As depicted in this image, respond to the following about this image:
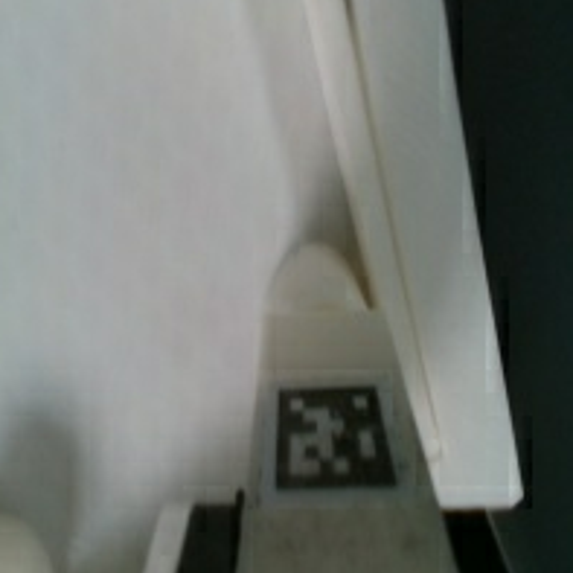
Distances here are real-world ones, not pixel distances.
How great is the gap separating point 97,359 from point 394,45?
0.102 meters

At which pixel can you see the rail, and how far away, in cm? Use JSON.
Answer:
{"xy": [411, 237], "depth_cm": 11.9}

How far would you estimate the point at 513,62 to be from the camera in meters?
0.141

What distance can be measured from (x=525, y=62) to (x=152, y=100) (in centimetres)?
11.3

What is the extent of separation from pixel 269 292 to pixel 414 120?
0.055 m

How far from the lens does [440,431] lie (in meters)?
0.129

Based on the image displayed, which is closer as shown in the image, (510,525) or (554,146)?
(554,146)

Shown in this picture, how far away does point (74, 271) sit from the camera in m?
0.141

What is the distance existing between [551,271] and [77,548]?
168mm

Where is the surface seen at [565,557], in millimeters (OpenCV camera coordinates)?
(107, 58, 172)

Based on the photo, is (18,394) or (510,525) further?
(510,525)

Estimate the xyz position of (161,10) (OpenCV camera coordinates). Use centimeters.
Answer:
(-3.5, -4.3, 13.0)

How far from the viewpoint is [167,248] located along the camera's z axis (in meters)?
0.141

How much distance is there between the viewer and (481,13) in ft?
0.453

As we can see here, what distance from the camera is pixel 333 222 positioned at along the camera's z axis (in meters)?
0.144

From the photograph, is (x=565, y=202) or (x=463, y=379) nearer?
(x=463, y=379)

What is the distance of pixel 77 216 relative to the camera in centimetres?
13.8

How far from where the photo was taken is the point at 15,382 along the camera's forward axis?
145 millimetres
